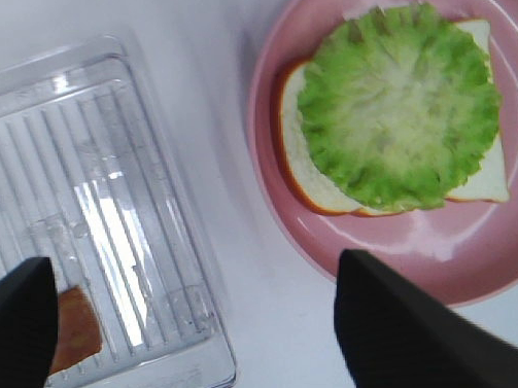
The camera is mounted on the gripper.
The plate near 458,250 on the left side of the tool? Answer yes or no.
No.
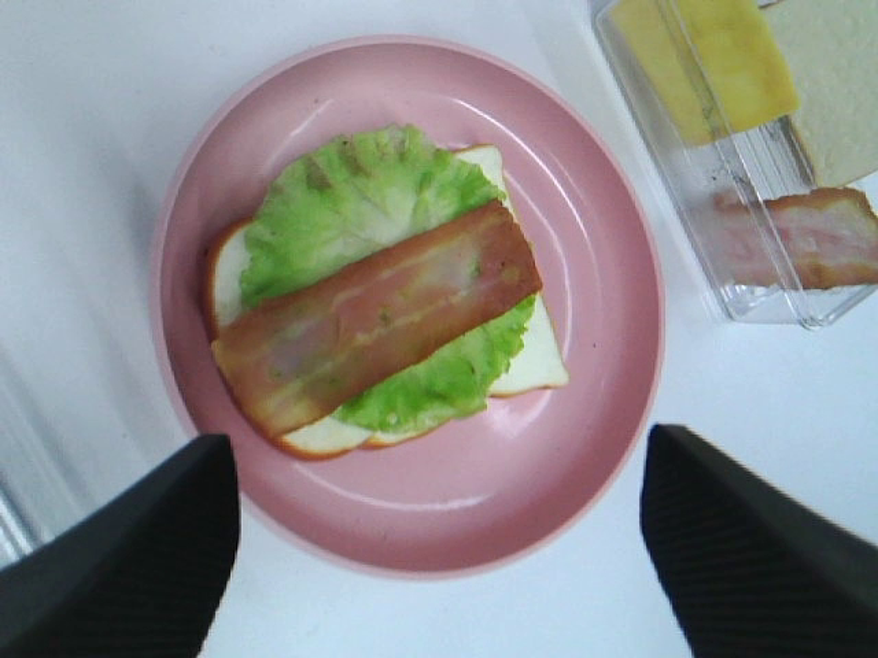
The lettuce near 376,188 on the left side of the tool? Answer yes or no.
Yes.
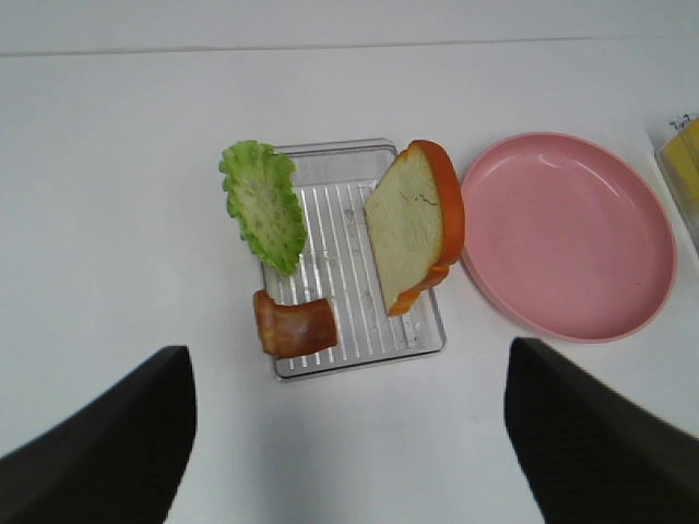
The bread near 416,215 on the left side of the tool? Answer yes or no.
No.
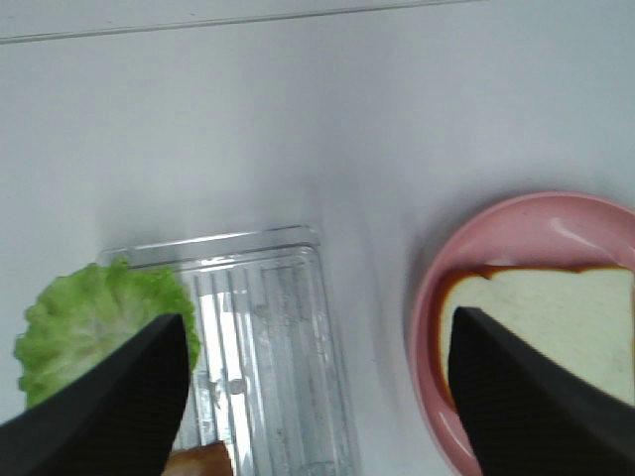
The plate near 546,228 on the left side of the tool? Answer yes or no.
No.
